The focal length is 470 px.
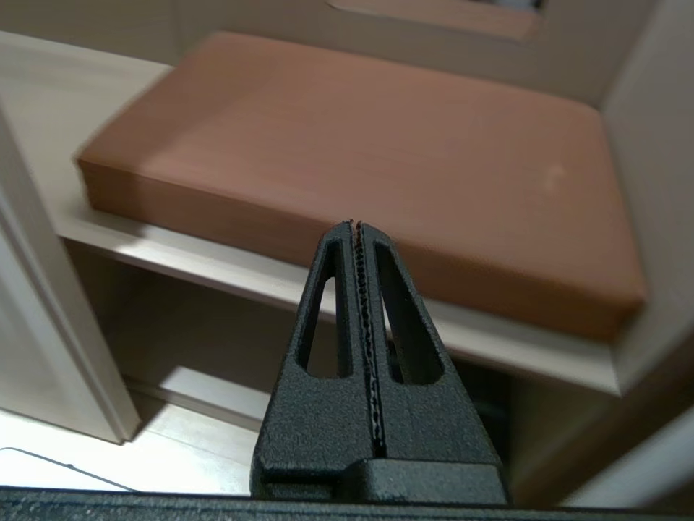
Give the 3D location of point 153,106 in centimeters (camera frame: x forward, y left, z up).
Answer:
(60.0, 26.2, 20.7)

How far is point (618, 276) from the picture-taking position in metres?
0.501

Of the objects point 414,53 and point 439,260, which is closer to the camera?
point 439,260

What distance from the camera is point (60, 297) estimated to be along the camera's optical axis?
0.512m

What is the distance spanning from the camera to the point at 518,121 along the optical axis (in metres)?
0.690

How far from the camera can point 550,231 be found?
53.1 cm

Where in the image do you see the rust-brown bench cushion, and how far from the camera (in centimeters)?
(365,151), 59.1 centimeters

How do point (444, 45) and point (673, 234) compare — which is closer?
point (673, 234)

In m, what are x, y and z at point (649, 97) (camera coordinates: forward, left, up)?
(0.620, -0.388, 0.210)

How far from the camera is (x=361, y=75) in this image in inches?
28.71

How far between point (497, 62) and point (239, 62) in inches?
16.46

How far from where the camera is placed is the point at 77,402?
0.668 meters

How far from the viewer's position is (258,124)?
1.975ft

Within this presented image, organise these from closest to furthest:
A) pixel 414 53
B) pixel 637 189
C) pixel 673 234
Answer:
pixel 673 234 < pixel 637 189 < pixel 414 53

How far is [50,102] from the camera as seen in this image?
730 millimetres

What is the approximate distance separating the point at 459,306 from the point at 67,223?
0.505 meters

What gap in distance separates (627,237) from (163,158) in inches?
21.41

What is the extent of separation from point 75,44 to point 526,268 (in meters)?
0.941
